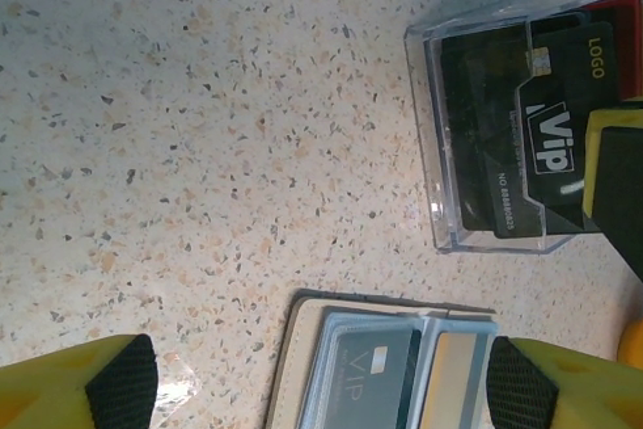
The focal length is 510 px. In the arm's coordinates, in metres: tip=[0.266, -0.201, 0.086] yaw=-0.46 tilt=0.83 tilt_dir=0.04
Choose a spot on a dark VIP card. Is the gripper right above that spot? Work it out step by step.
Dark VIP card: at (347, 406)
Going straight down, the gripper lands at: (142, 271)
Offset right in the image ≈ 0.077 m
Offset up in the image ≈ -0.067 m
Image right, in the arm's axes = (cos(yaw), sin(yaw)) = (cos(-0.46), sin(-0.46)) = (0.896, -0.444)
Image up, in the arm's axes = (-sin(yaw), cos(yaw)) = (0.444, 0.896)
Move = offset right * image right + offset up * image up = 0.077 * (0.896, -0.444) + (-0.067) * (0.444, 0.896) = (0.039, -0.094) m
Target = tip + move = (0.266, -0.201) + (0.039, -0.094) = (0.305, -0.295) m
Length of the move = sqrt(0.039^2 + (-0.094)^2) = 0.102 m
Lined up (within 0.02 m)? 0.102 >= 0.02, so no
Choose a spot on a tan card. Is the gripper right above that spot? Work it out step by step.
Tan card: at (445, 412)
Going straight down, the gripper lands at: (142, 271)
Offset right in the image ≈ 0.146 m
Offset up in the image ≈ -0.098 m
Image right, in the arm's axes = (cos(yaw), sin(yaw)) = (cos(-0.46), sin(-0.46)) = (0.896, -0.444)
Image up, in the arm's axes = (-sin(yaw), cos(yaw)) = (0.444, 0.896)
Move = offset right * image right + offset up * image up = 0.146 * (0.896, -0.444) + (-0.098) * (0.444, 0.896) = (0.087, -0.153) m
Target = tip + move = (0.266, -0.201) + (0.087, -0.153) = (0.353, -0.354) m
Length of the move = sqrt(0.087^2 + (-0.153)^2) = 0.176 m
Lined up (within 0.02 m)? 0.176 >= 0.02, so no
